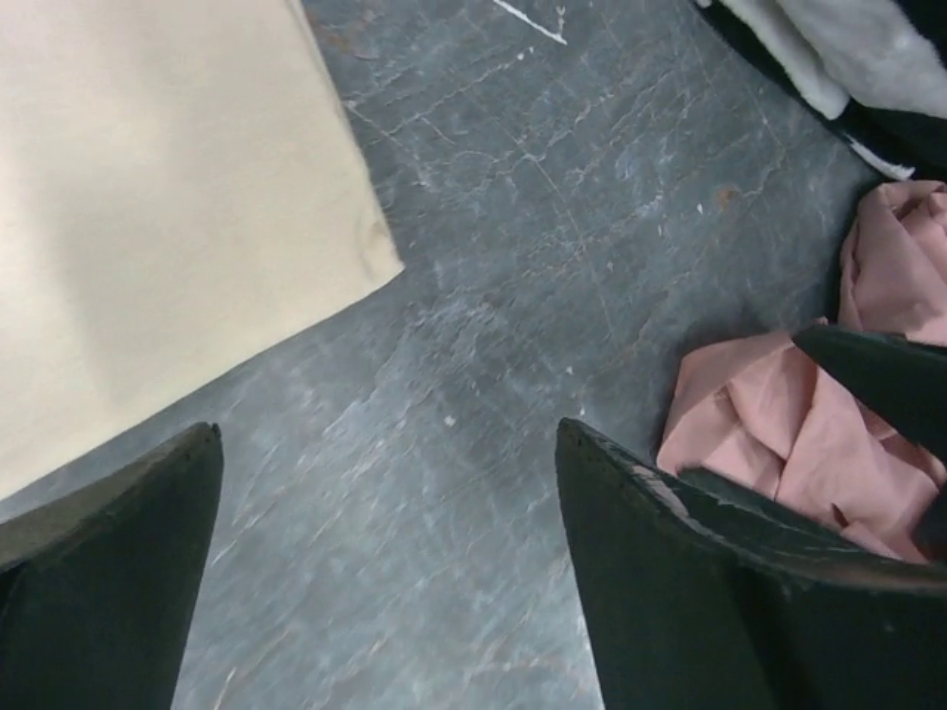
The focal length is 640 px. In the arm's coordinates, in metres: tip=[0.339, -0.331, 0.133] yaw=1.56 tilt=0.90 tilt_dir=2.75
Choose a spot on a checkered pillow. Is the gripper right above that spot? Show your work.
Checkered pillow: pixel (895, 65)
Spot straight below the gripper: (263, 386)
Offset right in the picture: about 0.281 m
Offset up in the picture: about 0.142 m
Picture right, in the arm's axes = (cos(yaw), sin(yaw)) = (cos(1.56), sin(1.56)) = (0.011, 1.000)
Picture up, in the arm's axes = (-sin(yaw), cos(yaw)) = (-1.000, 0.011)
Move = offset right * picture right + offset up * picture up = 0.281 * (0.011, 1.000) + 0.142 * (-1.000, 0.011) = (-0.139, 0.283) m
Goal = tip + move = (0.339, -0.331) + (-0.139, 0.283) = (0.200, -0.048) m
Distance to move = sqrt((-0.139)^2 + 0.283^2) = 0.315 m
Lined up (within 0.02 m)? 0.315 >= 0.02, so no
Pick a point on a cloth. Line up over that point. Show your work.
Cloth: pixel (770, 425)
Spot straight below the gripper: (263, 386)
Offset right in the picture: about 0.288 m
Offset up in the picture: about -0.037 m
Picture right, in the arm's axes = (cos(yaw), sin(yaw)) = (cos(1.56), sin(1.56)) = (0.011, 1.000)
Picture up, in the arm's axes = (-sin(yaw), cos(yaw)) = (-1.000, 0.011)
Move = offset right * picture right + offset up * picture up = 0.288 * (0.011, 1.000) + (-0.037) * (-1.000, 0.011) = (0.040, 0.288) m
Goal = tip + move = (0.339, -0.331) + (0.040, 0.288) = (0.379, -0.043) m
Distance to move = sqrt(0.040^2 + 0.288^2) = 0.291 m
Already lined up (within 0.02 m)? 0.291 >= 0.02, so no
